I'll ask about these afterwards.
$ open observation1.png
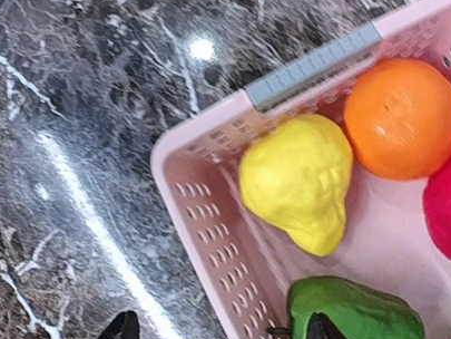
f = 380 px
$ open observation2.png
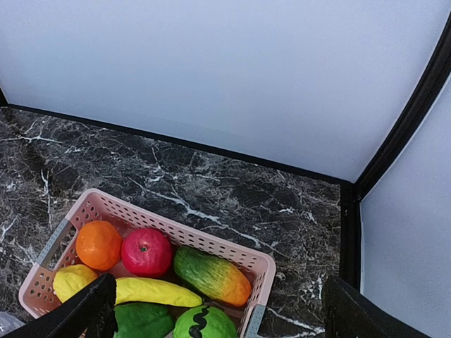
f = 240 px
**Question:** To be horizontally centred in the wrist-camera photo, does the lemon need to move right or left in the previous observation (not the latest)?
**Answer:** left

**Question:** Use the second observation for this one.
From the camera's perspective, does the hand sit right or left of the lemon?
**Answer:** right

